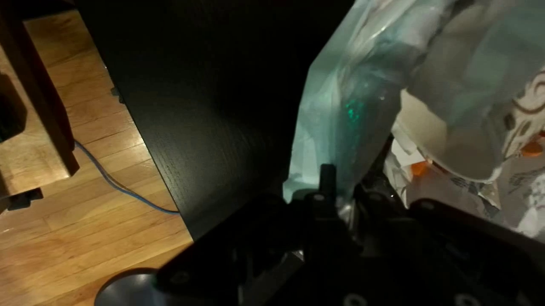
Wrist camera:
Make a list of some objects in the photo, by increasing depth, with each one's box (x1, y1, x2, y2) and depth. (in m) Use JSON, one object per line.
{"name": "wooden furniture", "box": [0, 1, 78, 199], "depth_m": 0.316}
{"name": "wooden furniture", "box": [75, 0, 354, 239], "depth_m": 0.399}
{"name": "wooden furniture", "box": [0, 11, 192, 306], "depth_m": 1.116}

